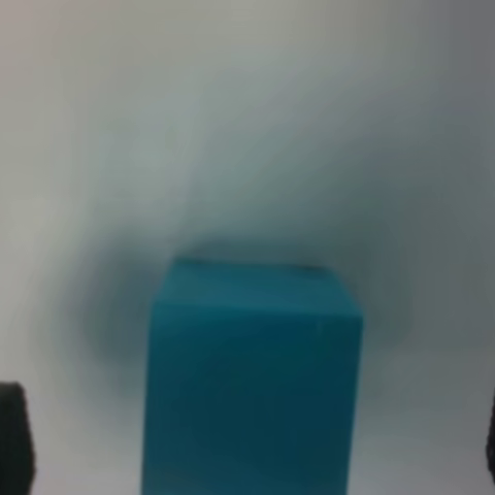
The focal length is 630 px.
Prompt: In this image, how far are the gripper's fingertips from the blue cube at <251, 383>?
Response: Around 0.3 in, I'd say.

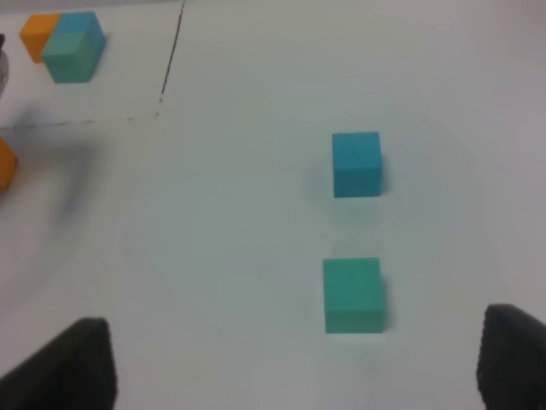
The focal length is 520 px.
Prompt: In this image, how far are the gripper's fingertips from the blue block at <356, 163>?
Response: Around 10.7 in, I'd say.

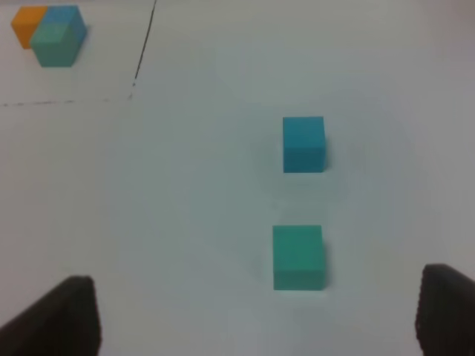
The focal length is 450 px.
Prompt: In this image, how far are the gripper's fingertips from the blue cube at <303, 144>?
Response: Around 10.7 in, I'd say.

